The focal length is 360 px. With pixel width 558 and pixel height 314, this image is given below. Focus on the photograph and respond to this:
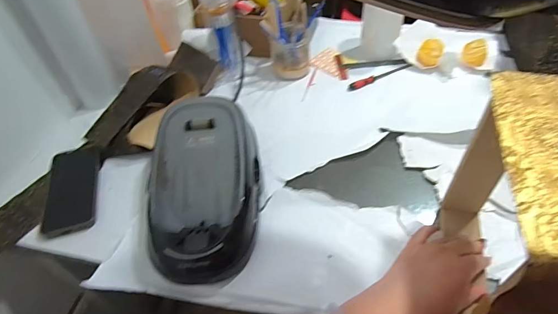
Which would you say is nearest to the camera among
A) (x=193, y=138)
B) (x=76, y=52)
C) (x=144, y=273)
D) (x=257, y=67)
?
(x=144, y=273)

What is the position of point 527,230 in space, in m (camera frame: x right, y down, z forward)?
(0.172, 0.051, 0.243)

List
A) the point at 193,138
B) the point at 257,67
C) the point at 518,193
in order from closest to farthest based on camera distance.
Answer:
the point at 518,193, the point at 193,138, the point at 257,67

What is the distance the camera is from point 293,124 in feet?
2.174

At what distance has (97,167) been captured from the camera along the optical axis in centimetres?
63.5

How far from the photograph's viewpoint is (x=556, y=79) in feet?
1.077

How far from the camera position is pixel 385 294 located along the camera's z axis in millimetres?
386

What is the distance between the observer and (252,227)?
520 millimetres

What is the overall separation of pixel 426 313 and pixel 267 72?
22.02 inches

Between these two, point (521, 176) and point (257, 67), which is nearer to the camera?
point (521, 176)

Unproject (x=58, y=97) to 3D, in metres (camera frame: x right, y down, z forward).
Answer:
(-0.413, -0.113, 0.690)

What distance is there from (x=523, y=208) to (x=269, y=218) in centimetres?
34.8

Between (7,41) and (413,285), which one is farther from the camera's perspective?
(7,41)

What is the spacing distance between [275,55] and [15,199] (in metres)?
0.522

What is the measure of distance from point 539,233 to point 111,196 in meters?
0.575

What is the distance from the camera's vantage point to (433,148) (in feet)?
1.997

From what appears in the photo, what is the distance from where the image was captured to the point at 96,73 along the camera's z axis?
0.690 meters

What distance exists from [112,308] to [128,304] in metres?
0.056

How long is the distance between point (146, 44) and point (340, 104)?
390 mm

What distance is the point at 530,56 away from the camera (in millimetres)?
668

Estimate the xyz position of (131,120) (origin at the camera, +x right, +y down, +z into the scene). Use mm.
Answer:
(-257, -65, 640)

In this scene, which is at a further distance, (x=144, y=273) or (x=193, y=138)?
(x=193, y=138)

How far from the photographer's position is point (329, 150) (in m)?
0.623
